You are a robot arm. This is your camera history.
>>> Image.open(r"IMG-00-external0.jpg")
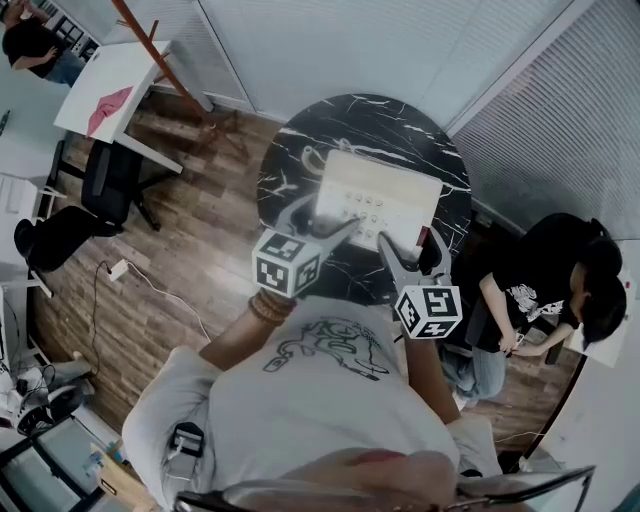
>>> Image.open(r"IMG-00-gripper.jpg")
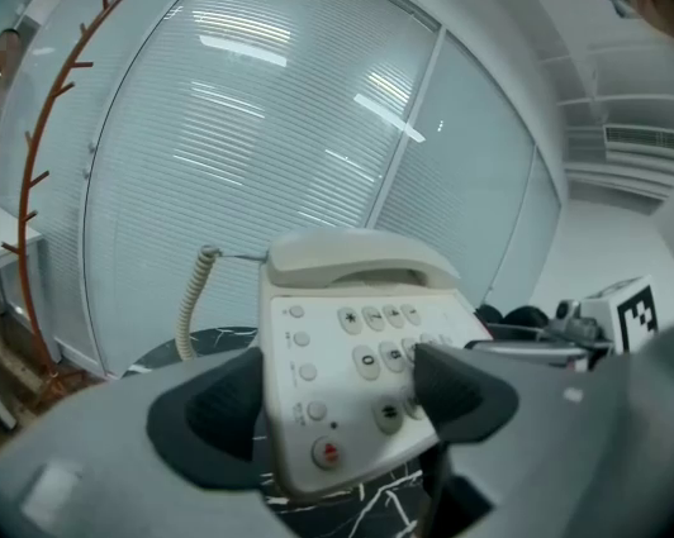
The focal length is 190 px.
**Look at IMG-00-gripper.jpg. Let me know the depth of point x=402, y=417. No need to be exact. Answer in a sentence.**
It's roughly 3 in from the lens.

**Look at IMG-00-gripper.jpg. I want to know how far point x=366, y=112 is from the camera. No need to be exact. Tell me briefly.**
About 23 in.

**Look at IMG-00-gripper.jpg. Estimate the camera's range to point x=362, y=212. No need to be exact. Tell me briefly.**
Looks like 29 in.

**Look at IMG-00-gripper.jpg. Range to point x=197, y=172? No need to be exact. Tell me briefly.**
Roughly 20 in from the viewpoint.

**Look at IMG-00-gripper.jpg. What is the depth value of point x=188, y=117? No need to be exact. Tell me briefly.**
Looks like 17 in.

